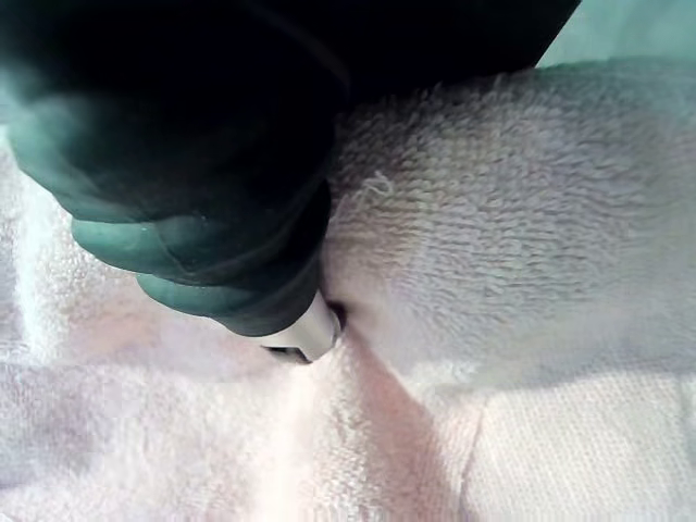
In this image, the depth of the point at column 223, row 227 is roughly 6.3 centimeters.
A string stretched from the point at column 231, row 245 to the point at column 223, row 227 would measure 0.4 centimeters.
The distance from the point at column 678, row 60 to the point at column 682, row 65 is 0.4 centimeters.
